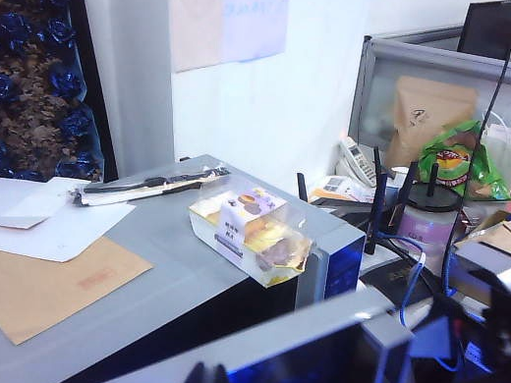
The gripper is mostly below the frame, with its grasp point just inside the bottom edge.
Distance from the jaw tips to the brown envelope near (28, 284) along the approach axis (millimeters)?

268mm

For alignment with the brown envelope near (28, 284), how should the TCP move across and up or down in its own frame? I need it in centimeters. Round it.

21cm left / 21cm down

